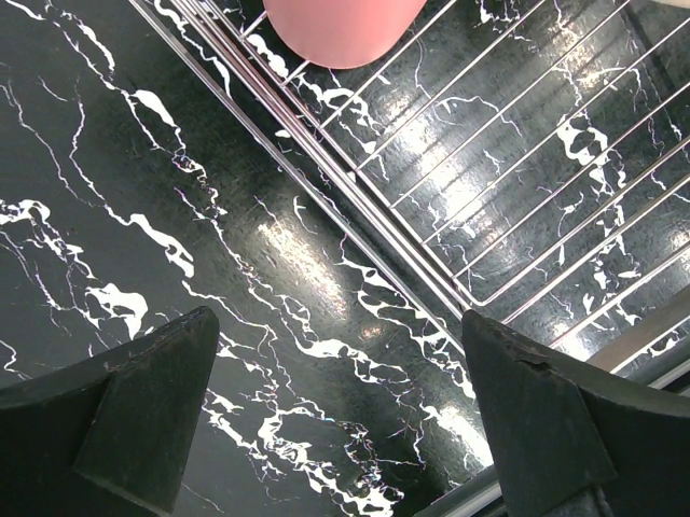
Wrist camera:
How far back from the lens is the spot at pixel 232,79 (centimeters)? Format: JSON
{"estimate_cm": 24.1}
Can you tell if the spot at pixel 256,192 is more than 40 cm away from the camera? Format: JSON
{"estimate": false}
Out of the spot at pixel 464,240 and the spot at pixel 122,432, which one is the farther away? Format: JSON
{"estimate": "spot at pixel 464,240"}
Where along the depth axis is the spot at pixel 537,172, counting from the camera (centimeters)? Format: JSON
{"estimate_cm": 27.0}
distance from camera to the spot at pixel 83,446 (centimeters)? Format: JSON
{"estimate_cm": 7.2}
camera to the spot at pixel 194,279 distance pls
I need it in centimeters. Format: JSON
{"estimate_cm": 27.8}
